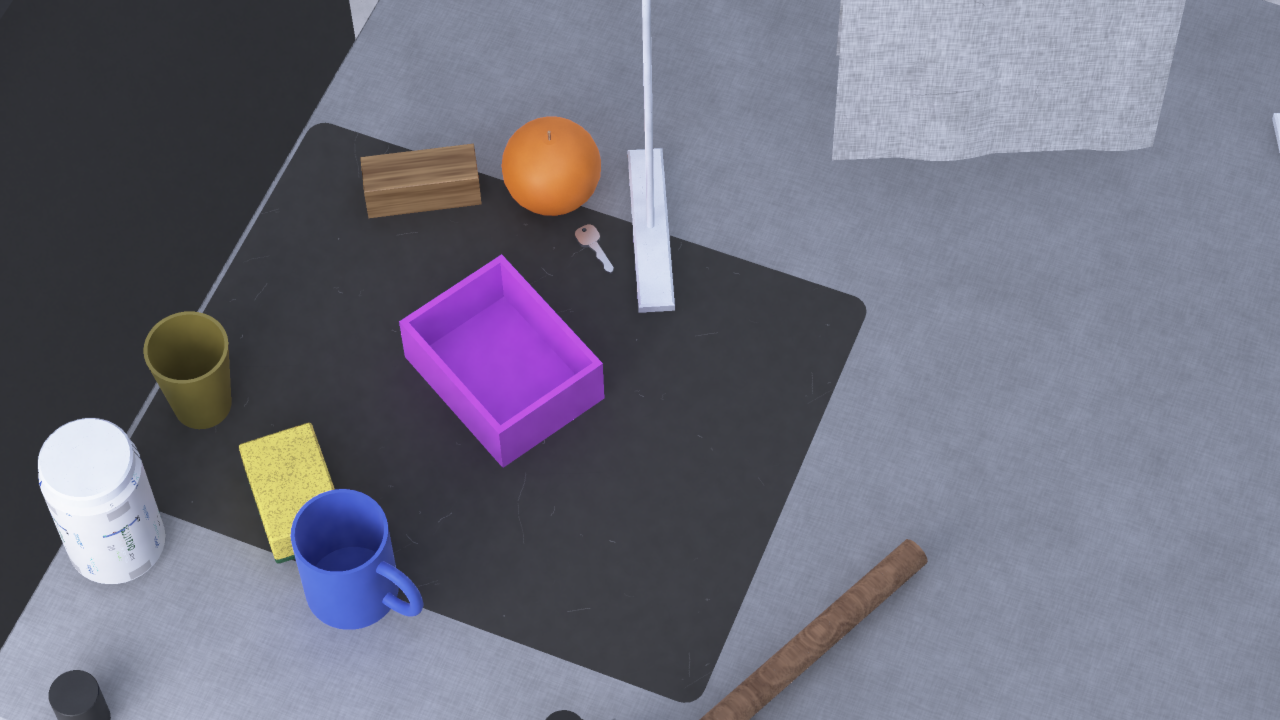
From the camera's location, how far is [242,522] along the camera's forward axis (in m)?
2.197

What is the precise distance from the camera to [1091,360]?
226.4cm

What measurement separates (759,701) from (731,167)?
20.02 inches

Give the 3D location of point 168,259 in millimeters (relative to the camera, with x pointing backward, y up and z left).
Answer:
(-2801, 102, 477)

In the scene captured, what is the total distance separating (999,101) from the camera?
7.180ft

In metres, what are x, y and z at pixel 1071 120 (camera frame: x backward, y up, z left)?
(-2.214, 0.192, -0.345)

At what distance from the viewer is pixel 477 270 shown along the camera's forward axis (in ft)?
7.391

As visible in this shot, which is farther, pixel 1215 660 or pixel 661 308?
pixel 661 308

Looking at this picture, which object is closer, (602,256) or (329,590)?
(329,590)

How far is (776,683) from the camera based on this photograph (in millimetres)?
2093

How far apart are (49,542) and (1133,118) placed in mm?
1179

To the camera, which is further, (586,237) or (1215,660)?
(586,237)

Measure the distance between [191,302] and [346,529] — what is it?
2.640 ft

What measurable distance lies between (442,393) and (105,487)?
1.015ft

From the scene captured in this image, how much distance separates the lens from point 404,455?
2.226m

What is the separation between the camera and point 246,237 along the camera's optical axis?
7.674 ft

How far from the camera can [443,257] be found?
7.629ft

